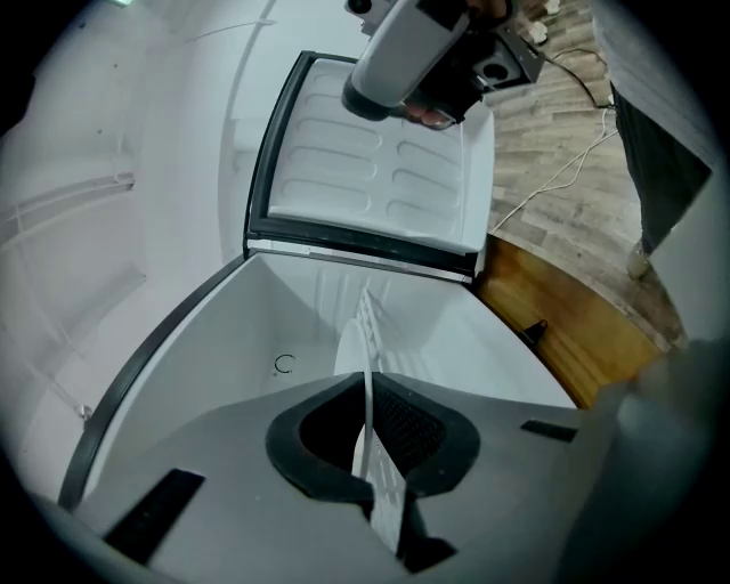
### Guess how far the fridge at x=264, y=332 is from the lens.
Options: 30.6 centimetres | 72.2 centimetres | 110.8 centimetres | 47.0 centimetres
30.6 centimetres

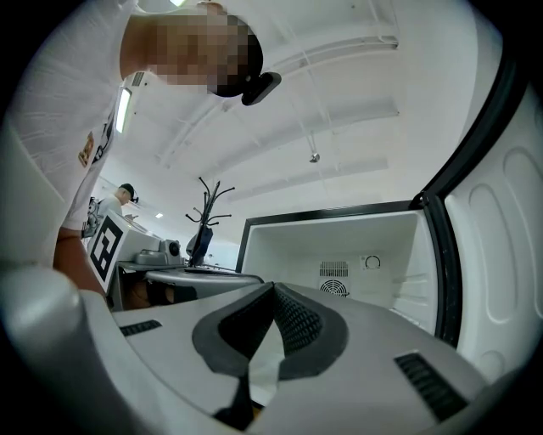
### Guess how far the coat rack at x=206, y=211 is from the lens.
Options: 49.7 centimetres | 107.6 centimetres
107.6 centimetres

